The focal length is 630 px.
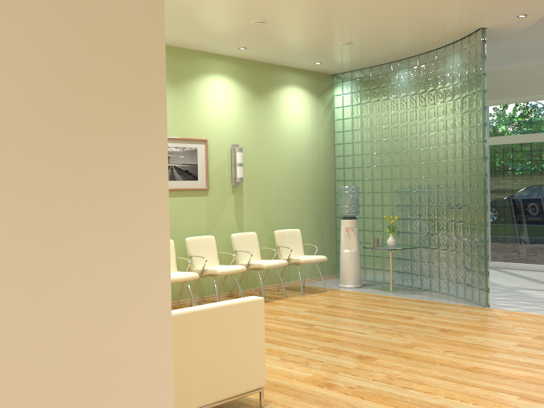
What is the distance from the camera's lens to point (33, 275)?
2718 mm

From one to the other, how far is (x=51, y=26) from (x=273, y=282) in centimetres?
702

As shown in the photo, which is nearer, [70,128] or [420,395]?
[70,128]

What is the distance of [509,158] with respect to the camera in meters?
11.0

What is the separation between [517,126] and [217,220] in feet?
18.7

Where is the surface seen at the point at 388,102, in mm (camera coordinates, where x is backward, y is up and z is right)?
(-9538, 1539, 1756)

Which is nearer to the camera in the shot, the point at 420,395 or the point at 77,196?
the point at 77,196

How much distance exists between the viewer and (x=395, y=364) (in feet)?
17.1

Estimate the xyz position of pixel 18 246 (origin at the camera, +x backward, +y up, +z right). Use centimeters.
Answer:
(-267, -18, -106)

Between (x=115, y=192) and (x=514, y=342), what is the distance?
4.33 metres

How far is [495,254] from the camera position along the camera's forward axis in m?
11.3

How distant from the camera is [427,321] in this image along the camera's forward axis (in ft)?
22.5

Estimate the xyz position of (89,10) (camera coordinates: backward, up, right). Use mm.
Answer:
(-2900, 883, -830)

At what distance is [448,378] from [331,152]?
237 inches

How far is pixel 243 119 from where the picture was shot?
9.03 metres

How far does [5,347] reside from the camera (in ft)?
8.65

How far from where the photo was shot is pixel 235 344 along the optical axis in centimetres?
407

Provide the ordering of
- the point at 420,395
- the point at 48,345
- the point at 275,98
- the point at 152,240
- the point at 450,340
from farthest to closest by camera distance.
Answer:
the point at 275,98 > the point at 450,340 > the point at 420,395 > the point at 152,240 > the point at 48,345

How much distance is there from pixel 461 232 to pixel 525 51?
3339 millimetres

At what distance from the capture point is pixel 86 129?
289 centimetres

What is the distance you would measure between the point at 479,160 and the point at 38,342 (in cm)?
613

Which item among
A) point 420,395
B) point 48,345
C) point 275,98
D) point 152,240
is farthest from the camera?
point 275,98
